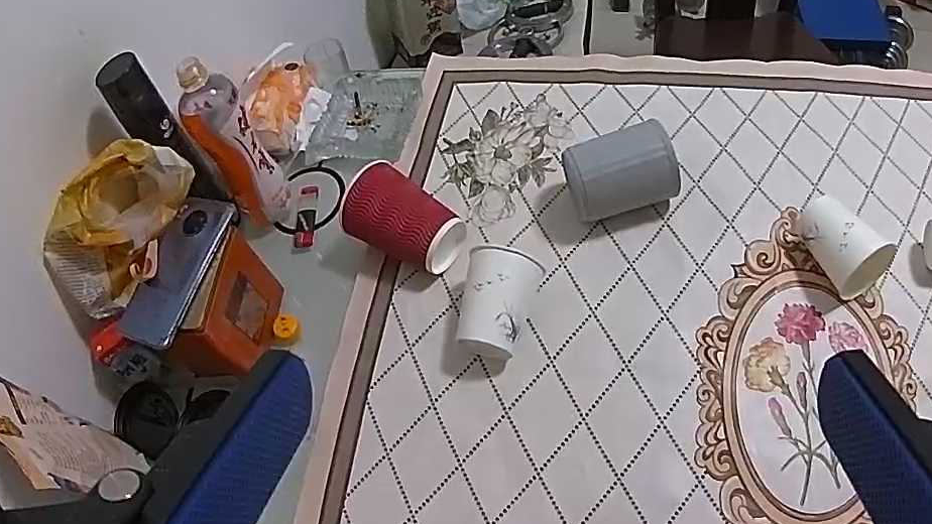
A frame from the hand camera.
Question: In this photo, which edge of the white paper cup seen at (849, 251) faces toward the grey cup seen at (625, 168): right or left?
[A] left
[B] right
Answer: [A]

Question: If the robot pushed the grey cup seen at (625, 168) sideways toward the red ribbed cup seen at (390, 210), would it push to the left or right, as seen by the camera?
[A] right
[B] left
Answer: [B]

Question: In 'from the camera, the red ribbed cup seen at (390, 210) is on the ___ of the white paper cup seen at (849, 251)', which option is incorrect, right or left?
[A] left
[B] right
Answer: [B]

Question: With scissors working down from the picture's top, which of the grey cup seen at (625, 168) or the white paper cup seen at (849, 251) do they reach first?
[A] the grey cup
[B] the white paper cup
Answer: [A]

